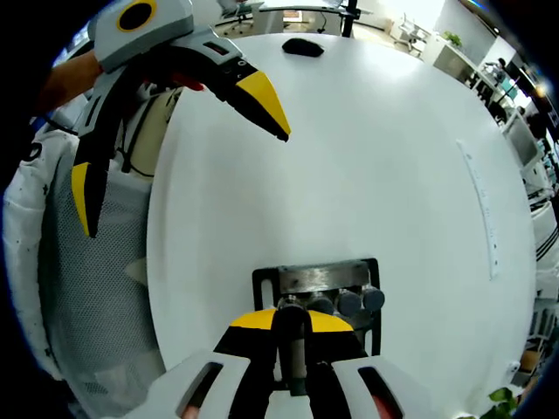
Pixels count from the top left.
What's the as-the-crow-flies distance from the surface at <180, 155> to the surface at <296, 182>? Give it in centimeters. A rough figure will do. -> Approximately 17 centimeters.
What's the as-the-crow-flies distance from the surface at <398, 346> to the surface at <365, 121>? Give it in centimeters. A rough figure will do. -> Approximately 33 centimeters.
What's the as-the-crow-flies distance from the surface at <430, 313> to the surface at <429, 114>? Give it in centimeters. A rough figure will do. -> Approximately 38 centimeters.
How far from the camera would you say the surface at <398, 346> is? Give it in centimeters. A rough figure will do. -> Roughly 17 centimeters from the viewpoint.
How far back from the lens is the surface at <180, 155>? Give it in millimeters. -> Roughly 225 millimeters from the viewpoint.
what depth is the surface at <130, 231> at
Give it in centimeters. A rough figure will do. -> Estimated at 19 centimeters.
